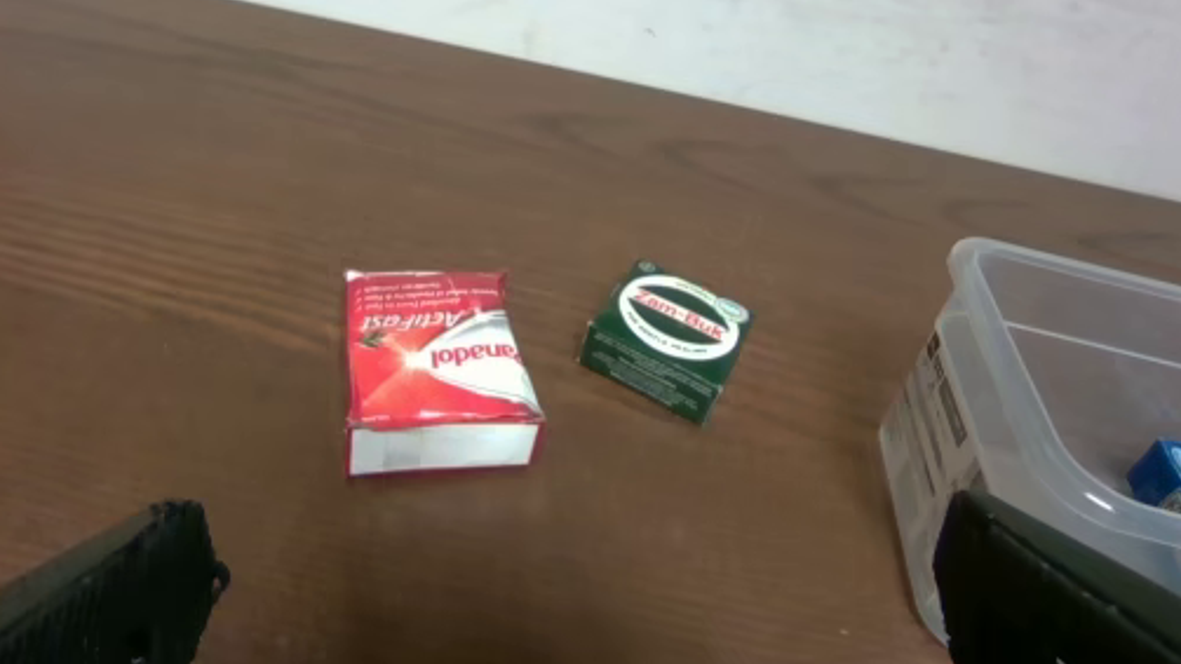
Operator: Planning a pinch grasp on the red packet located at column 444, row 411: how wide is it? Report lengths in m.
Robot: 0.06 m
